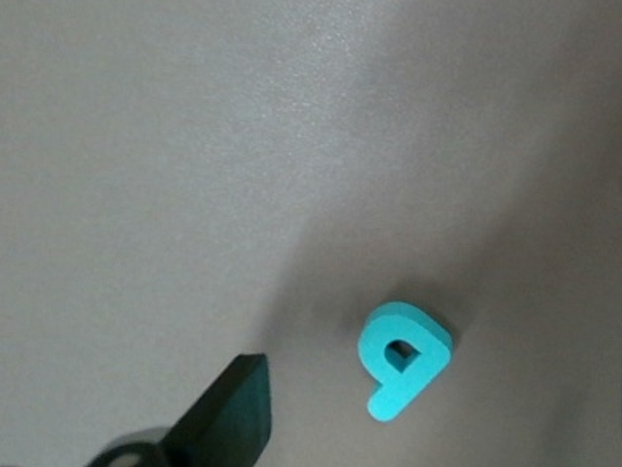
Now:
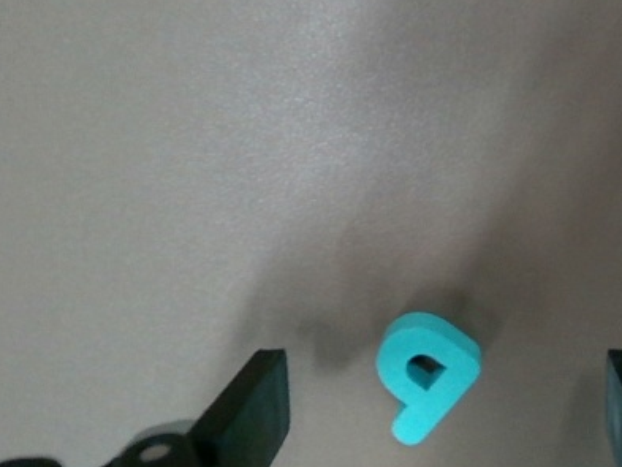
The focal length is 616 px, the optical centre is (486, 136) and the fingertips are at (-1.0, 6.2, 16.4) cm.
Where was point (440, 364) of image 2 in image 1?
[415, 350]
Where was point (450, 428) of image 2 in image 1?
[421, 407]
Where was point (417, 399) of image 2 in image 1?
[392, 380]
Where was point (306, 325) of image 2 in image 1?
[295, 307]
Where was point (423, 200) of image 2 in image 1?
[410, 201]
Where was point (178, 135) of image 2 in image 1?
[193, 128]
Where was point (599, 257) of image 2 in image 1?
[564, 262]
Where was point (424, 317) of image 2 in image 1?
[403, 306]
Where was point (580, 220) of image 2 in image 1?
[549, 229]
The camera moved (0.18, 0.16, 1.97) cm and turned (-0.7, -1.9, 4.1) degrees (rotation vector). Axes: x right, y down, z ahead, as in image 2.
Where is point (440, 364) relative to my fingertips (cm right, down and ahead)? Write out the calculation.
Same point in image 1: (415, 350)
Lens distortion: small
Without the rotation = (415, 350) rotated by (0.7, 1.9, -4.1) degrees = (451, 345)
Parallax in y = 345 − 364 = -19 px
Pixels from centre = 345 − 136 = 209 px
Depth = (focal length × move down − pixels from centre × move ahead) ÷ parallax = (616 × 0.16 − 209 × 1.97) ÷ (-19) = (98.56 − 411.73) ÷ (-19) = -313.17 ÷ (-19) = 16.5 cm
Right of the camera = (x − centre x) × depth ÷ focal length = (440 − 486) × 16.5 ÷ 616 = -1.2 cm
Down from the camera = (y − centre y) × depth ÷ focal length = (364 − 136) × 16.5 ÷ 616 = 6.1 cm
Offset = (right, down, depth) − fingertips = (-1.2, 6.1, 16.5) − (-1.0, 6.2, 16.4) = (-0.2, -0.1, 0.1) cm
Between the fingers? yes
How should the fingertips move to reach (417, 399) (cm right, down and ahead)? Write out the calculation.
Same point in image 1: (392, 380)
Lens distortion: small
Without the rotation = (392, 380) rotated by (0.7, 1.9, -4.1) degrees = (430, 376)
Parallax in y = 376 − 399 = -23 px
Pixels from centre = 376 − 136 = 240 px
Depth = (focal length × move down − pixels from centre × move ahead) ÷ parallax = (616 × 0.16 − 240 × 1.97) ÷ (-23) = (98.56 − 472.8) ÷ (-23) = -374.24 ÷ (-23) = 16.3 cm
Right of the camera = (x − centre x) × depth ÷ focal length = (417 − 486) × 16.3 ÷ 616 = -1.8 cm
Down from the camera = (y − centre y) × depth ÷ focal length = (399 − 136) × 16.3 ÷ 616 = 7.0 cm
Offset = (right, down, depth) − fingertips = (-1.8, 7.0, 16.3) − (-1.0, 6.2, 16.4) = (-0.8, 0.8, -0.1) cm
Between the fingers? yes
